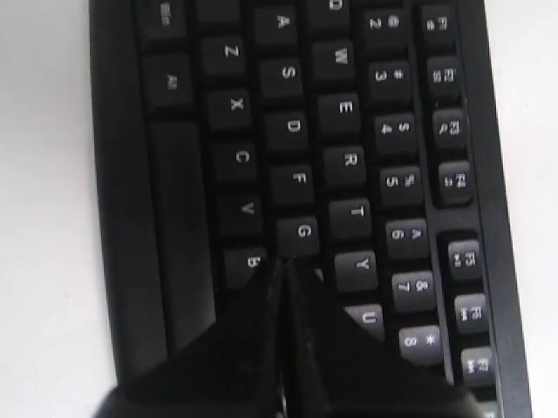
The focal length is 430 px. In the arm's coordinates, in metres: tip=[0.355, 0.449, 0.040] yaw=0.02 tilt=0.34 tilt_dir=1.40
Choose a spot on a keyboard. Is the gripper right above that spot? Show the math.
Keyboard: at (323, 131)
Going straight down, the gripper lands at: (275, 286)
Gap right in the image ≈ 0.016 m
Gap up in the image ≈ 0.054 m
Image right, in the arm's axes = (cos(yaw), sin(yaw)) = (cos(0.02), sin(0.02)) = (1.000, 0.020)
Image up, in the arm's axes = (-sin(yaw), cos(yaw)) = (-0.020, 1.000)
Move = gap right × image right + gap up × image up = 0.016 × (1.000, 0.020) + 0.054 × (-0.020, 1.000) = (0.015, 0.054) m
Goal = tip + move = (0.355, 0.449) + (0.015, 0.054) = (0.370, 0.503) m
Distance to move = √(0.015² + 0.054²) = 0.056 m
Lined up (within 0.02 m)? 0.056 ≥ 0.02, so no
